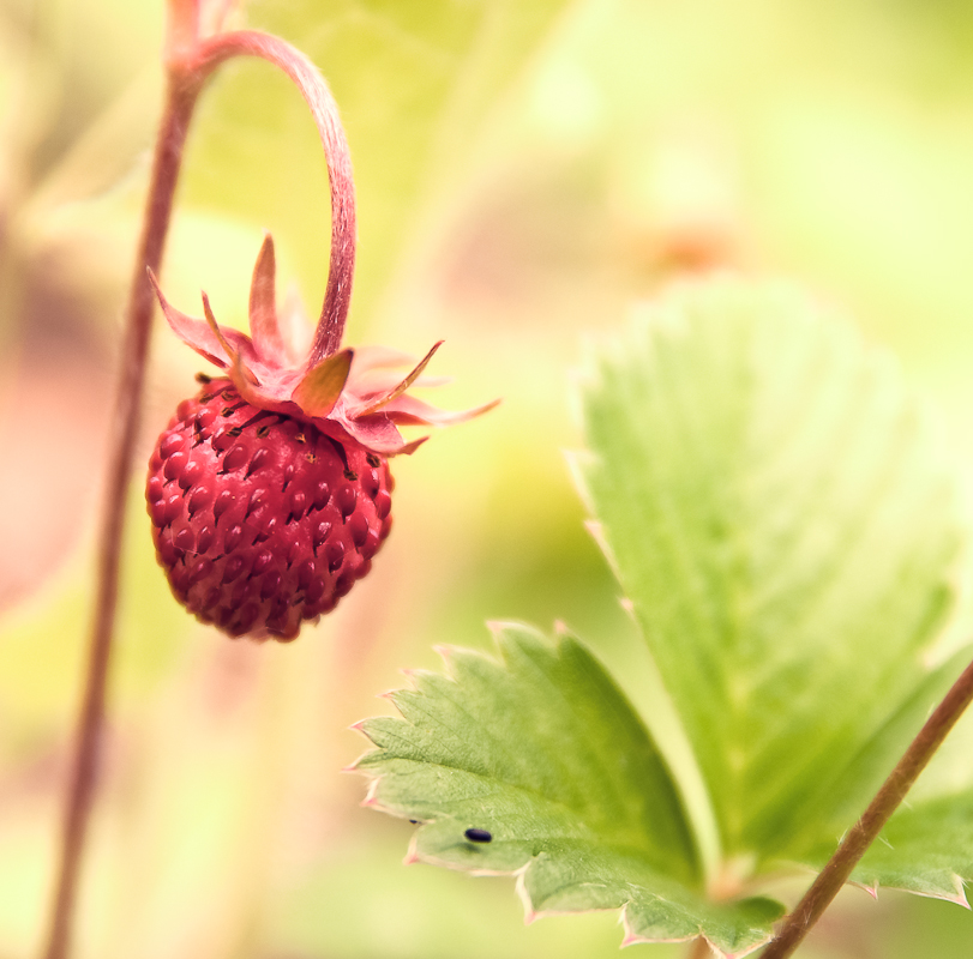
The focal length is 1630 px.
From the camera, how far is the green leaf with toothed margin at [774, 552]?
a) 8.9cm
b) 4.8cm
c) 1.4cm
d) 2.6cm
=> a
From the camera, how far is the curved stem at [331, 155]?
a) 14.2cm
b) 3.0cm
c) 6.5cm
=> c
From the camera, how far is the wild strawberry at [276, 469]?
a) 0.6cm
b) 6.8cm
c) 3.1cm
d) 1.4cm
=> b
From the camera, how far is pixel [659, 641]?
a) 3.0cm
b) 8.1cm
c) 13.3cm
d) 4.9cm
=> b
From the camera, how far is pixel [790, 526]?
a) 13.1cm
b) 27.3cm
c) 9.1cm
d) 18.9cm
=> c
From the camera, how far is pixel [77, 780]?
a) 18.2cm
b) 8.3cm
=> b
